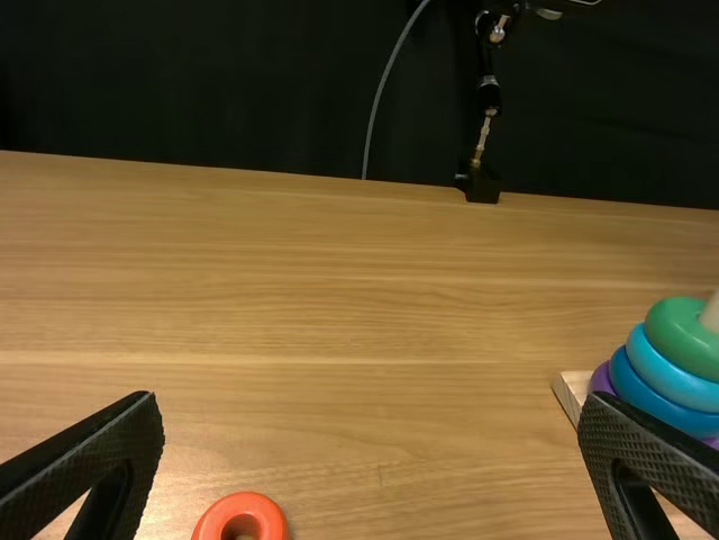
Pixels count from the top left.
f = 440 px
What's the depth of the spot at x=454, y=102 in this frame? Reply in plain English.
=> Approximately 64.1 cm.
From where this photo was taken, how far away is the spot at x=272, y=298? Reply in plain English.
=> Maybe 36.7 cm.
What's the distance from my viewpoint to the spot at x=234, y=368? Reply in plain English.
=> 29.8 cm from the camera.
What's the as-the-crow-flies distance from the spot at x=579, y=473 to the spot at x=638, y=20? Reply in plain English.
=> It comes to 67.4 cm.
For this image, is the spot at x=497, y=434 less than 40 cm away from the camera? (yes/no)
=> yes
